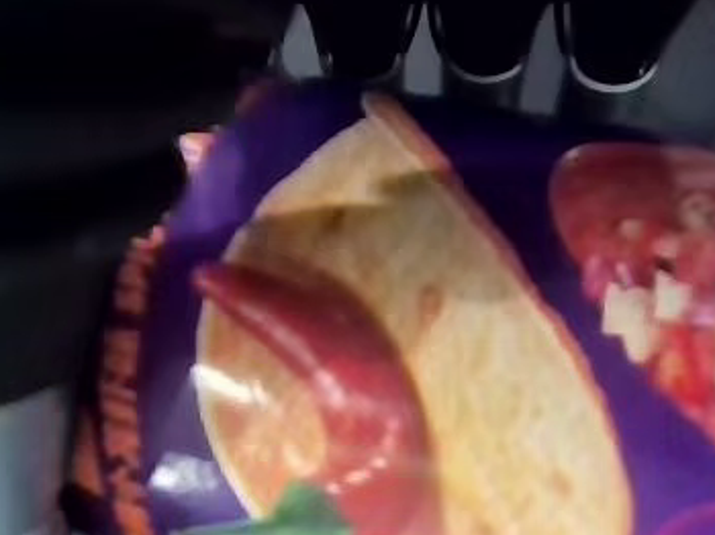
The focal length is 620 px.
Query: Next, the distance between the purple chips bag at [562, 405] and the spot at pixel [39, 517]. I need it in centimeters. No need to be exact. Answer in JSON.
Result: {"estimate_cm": 6}
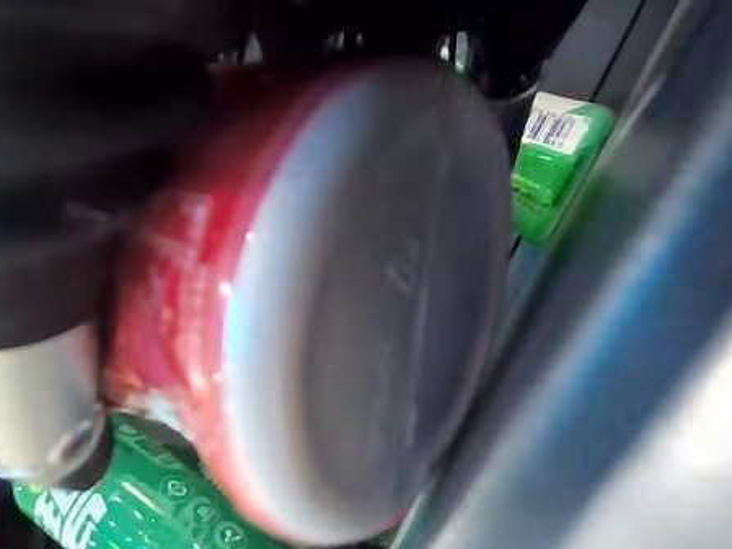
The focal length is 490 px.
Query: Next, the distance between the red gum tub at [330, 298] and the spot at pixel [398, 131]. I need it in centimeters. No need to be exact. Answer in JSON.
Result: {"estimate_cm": 2}
